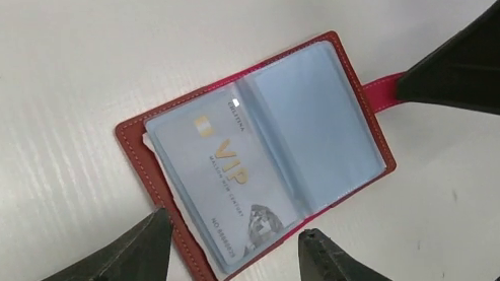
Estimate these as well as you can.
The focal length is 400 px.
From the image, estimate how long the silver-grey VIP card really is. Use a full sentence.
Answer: The longest measurement of the silver-grey VIP card is around 9.3 cm.
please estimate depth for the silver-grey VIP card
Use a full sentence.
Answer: The range from the camera to the silver-grey VIP card is 22.4 cm.
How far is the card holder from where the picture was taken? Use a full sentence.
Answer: The distance between the lens and the card holder is 23.3 cm.
